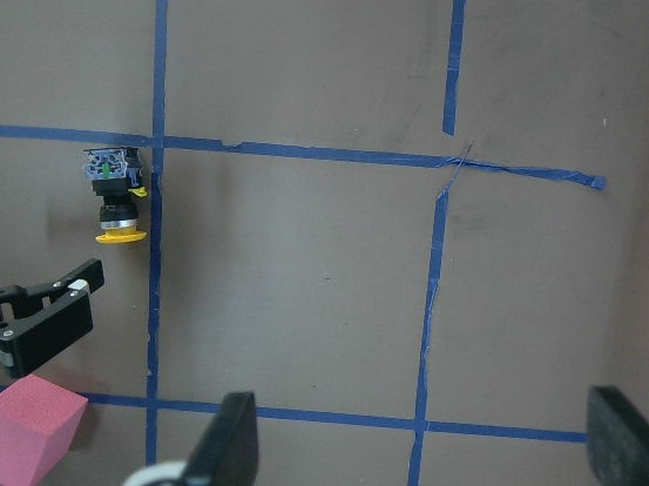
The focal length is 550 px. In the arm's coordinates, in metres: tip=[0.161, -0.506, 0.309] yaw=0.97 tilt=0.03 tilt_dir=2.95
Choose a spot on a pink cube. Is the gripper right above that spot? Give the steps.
Pink cube: pixel (40, 414)
Where the gripper would land: (399, 245)
Gap right in the picture ≈ -0.302 m
Gap up in the picture ≈ -0.132 m
Picture right, in the arm's axes = (cos(yaw), sin(yaw)) = (cos(0.97), sin(0.97)) = (0.565, 0.825)
Picture up, in the arm's axes = (-sin(yaw), cos(yaw)) = (-0.825, 0.565)
Move = gap right × picture right + gap up × picture up = -0.302 × (0.565, 0.825) + (-0.132) × (-0.825, 0.565) = (-0.062, -0.324) m
Target = tip + move = (0.161, -0.506) + (-0.062, -0.324) = (0.099, -0.830) m
Distance to move = √((-0.062)² + (-0.324)²) = 0.330 m
Lined up (within 0.02 m)? 0.330 ≥ 0.02, so no
